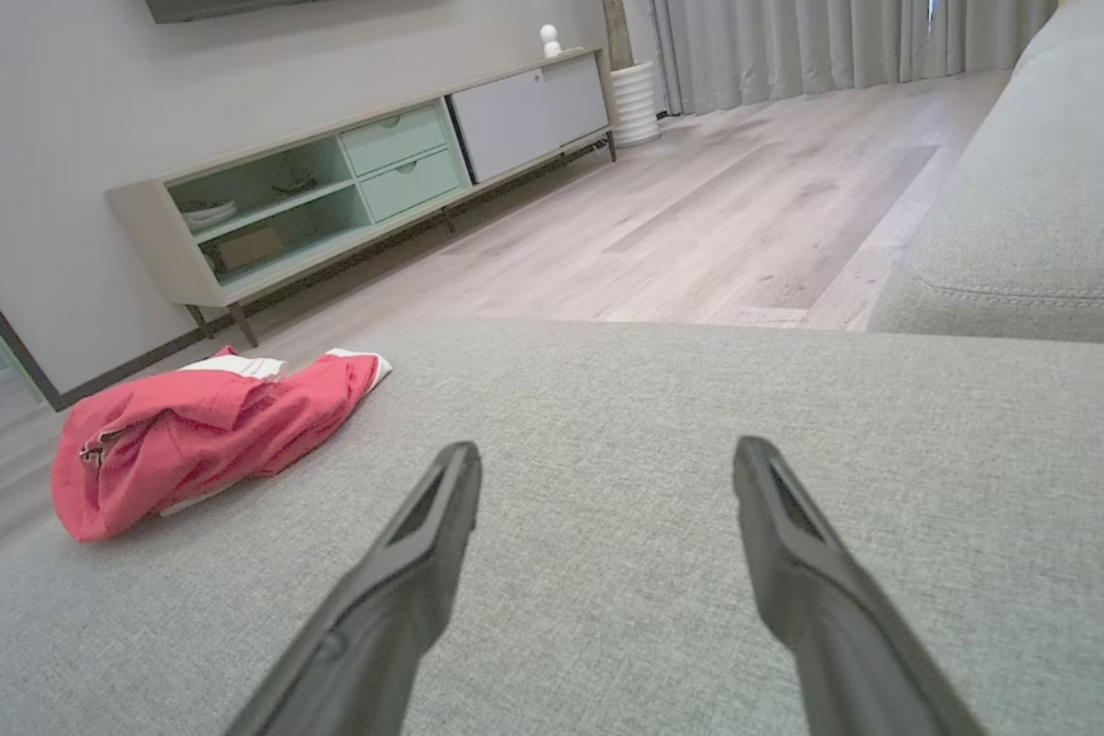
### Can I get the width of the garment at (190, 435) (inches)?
2.7

